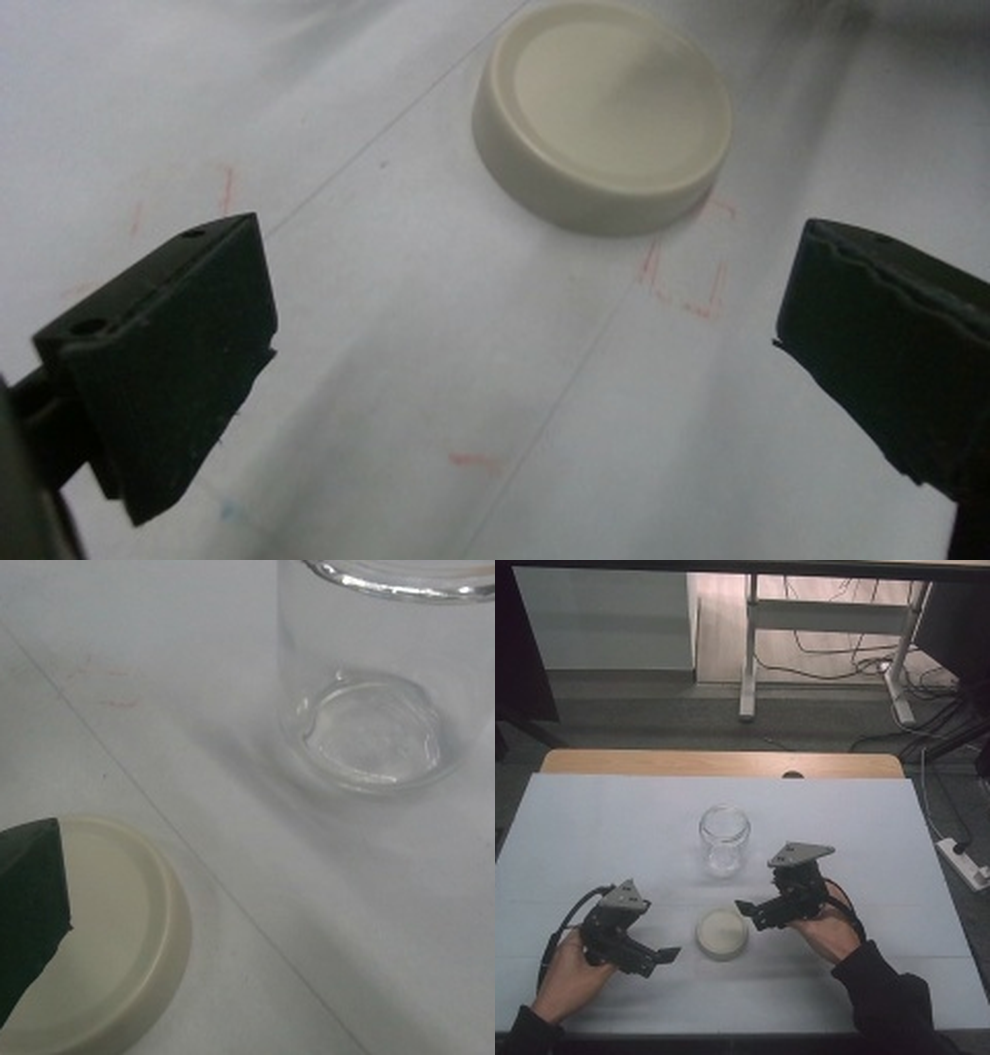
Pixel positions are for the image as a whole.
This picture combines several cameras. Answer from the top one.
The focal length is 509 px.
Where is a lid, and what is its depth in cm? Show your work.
Location: (603, 110)
Edges: (483, 72), (719, 166)
Apparent span = √((719 − 483)² + (166 − 72)²) = 254 px
Physical span ≈ 7.7 cm
Depth = focal length × physical span / apparent span = 509 × 7.7 / 254 = 15.4 cm
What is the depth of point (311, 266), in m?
0.141
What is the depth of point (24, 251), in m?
0.130
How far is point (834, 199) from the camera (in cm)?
18.3
